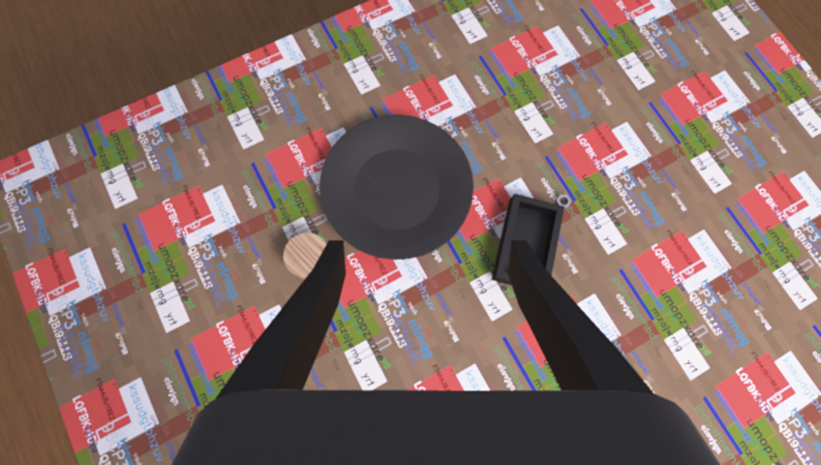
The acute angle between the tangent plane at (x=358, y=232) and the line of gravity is 66°.
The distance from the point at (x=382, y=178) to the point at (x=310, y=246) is 12.5cm.
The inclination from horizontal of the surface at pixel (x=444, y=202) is 23°.
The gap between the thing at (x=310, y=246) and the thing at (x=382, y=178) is 1.7cm.
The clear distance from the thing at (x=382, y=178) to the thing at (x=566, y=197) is 10.6cm.
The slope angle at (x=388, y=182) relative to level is 0°.
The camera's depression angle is 76°.
